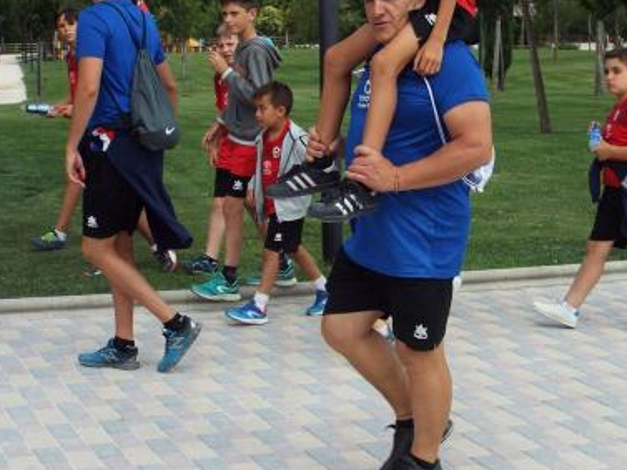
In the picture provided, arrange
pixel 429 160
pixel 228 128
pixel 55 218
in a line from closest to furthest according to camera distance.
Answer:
pixel 429 160 → pixel 228 128 → pixel 55 218

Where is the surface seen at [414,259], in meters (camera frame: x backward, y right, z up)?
(-4.93, 0.35, -0.09)

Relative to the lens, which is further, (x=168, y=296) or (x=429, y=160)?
(x=168, y=296)

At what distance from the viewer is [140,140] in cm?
667

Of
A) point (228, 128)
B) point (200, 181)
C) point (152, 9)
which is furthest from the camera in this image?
point (152, 9)

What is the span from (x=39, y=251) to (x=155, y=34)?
367 cm

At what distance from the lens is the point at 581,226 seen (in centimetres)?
1161

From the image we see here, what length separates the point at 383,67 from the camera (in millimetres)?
4818

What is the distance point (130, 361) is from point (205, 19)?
2131 inches

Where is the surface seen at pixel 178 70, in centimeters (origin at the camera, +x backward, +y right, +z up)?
(-5694, -537, 657)

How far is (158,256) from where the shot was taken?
30.9 ft

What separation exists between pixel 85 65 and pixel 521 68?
51712 millimetres

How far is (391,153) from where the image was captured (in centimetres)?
496

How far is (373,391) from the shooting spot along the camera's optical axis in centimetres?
654

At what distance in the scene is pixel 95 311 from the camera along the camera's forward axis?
27.1 feet

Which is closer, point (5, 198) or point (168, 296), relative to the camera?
point (168, 296)

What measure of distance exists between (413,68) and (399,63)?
0.24 ft

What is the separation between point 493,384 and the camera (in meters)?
6.71

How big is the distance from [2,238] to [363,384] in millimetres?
4865

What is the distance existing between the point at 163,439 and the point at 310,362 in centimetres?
141

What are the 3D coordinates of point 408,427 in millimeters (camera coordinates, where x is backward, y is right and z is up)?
(-5291, 352, -715)

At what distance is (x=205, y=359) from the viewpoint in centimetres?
720

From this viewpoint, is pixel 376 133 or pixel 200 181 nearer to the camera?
pixel 376 133
